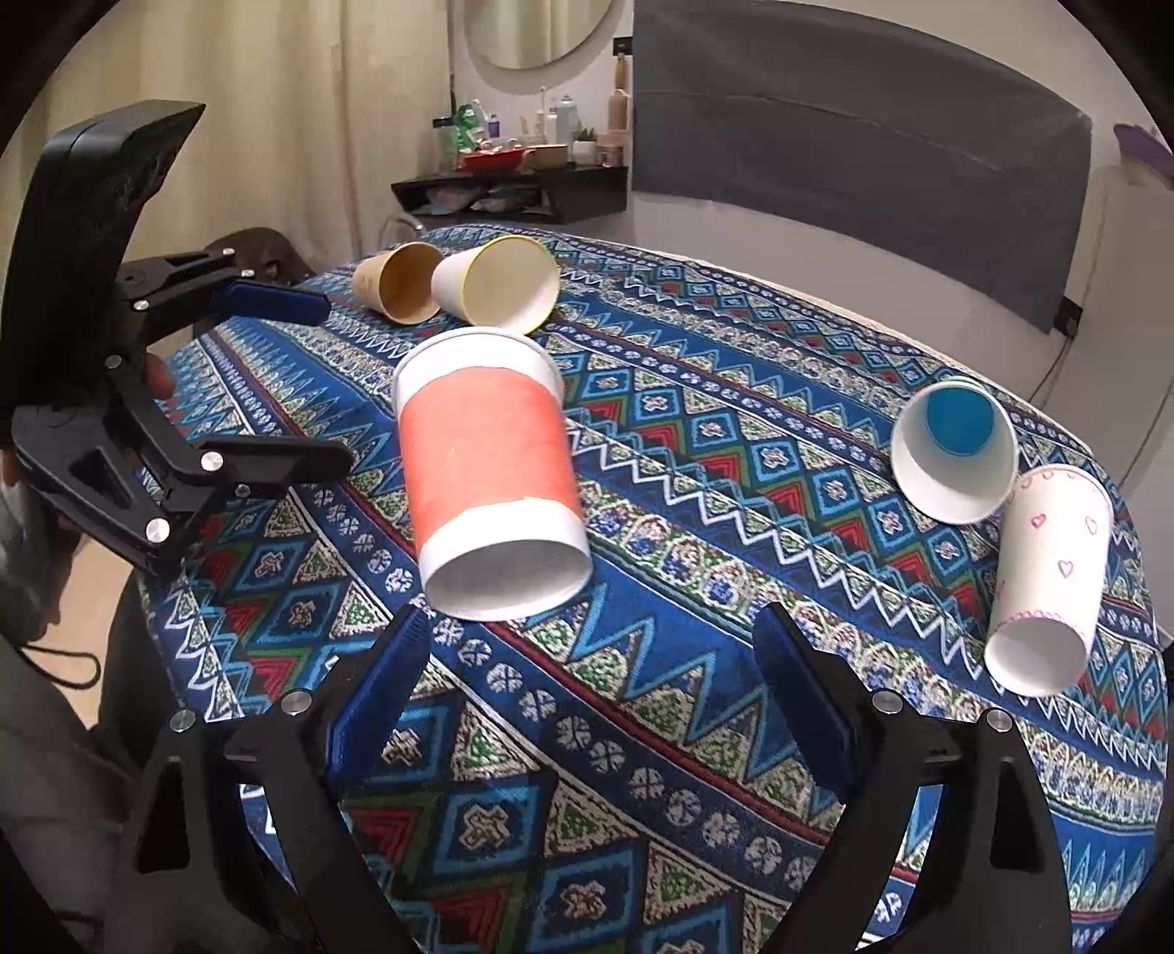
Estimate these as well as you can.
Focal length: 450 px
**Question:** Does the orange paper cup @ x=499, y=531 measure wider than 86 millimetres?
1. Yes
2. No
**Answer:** 2

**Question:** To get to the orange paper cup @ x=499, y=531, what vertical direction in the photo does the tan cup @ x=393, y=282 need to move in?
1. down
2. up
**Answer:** 1

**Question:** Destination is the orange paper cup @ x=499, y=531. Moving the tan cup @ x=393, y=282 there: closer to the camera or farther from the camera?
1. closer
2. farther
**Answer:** 1

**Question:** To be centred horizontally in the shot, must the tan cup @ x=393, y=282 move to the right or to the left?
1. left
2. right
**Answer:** 2

